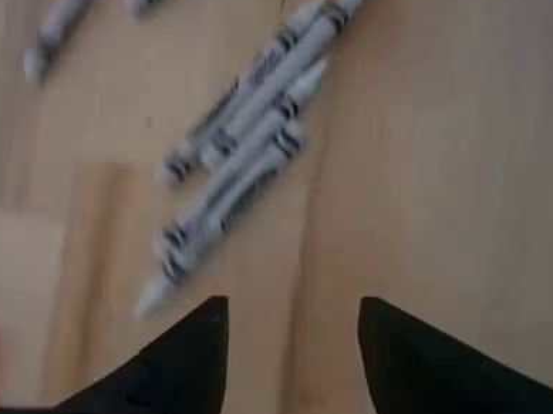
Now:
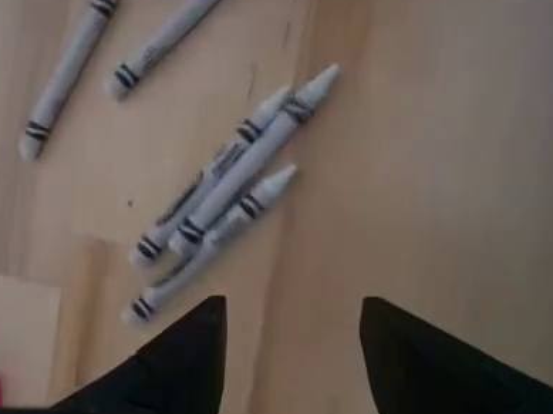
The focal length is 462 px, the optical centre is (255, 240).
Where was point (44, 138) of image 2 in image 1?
[50, 60]
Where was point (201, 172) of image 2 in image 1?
[235, 82]
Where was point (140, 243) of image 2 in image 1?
[168, 160]
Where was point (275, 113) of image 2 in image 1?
[313, 17]
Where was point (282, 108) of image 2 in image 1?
[320, 12]
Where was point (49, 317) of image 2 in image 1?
[51, 254]
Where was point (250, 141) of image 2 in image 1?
[287, 49]
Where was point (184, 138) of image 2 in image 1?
[212, 53]
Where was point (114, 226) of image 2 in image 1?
[131, 149]
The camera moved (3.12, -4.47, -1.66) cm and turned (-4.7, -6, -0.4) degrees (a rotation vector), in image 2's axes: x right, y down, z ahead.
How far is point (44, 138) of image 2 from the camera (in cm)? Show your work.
In image 1: (50, 60)
Lens distortion: small
With the camera's turn undone = (50, 60) rotated by (4.7, 6, 0.4) degrees = (101, 22)
Shift in y = 22 − 138 = -116 px
Pixels from centre = 22 − 240 = -218 px
Depth = (focal length × move down − pixels from centre × move ahead) ÷ shift = (462 × (-4.47) − (-218) × (-1.66)) ÷ (-116) = (-2065.14 − 361.88) ÷ (-116) = -2427.02 ÷ (-116) = 20.9 cm
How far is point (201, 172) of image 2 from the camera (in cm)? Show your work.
In image 1: (235, 82)
Lens distortion: small
With the camera's turn undone = (235, 82) rotated by (4.7, 6, 0.4) degrees = (285, 38)
Shift in y = 38 − 172 = -134 px
Pixels from centre = 38 − 240 = -202 px
Depth = (focal length × move down − pixels from centre × move ahead) ÷ shift = (462 × (-4.47) − (-202) × (-1.66)) ÷ (-134) = (-2065.14 − 335.32) ÷ (-134) = -2400.46 ÷ (-134) = 17.9 cm
